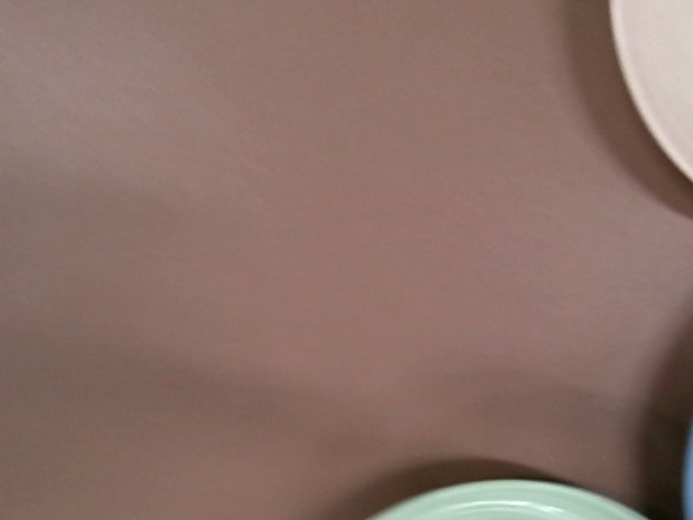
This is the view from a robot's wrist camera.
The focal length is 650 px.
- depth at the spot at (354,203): 28 cm
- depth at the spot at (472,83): 28 cm
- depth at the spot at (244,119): 28 cm
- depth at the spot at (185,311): 29 cm
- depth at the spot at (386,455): 28 cm
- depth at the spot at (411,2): 28 cm
